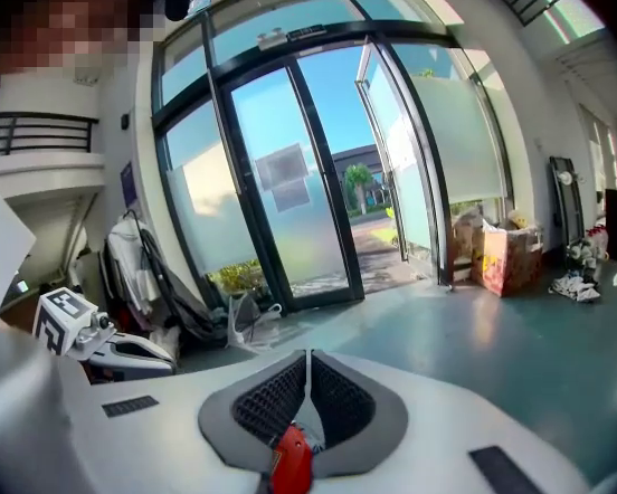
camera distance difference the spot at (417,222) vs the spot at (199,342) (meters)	0.26
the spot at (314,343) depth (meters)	1.11
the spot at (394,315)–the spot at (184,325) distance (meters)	1.76
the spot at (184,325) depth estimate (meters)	1.17
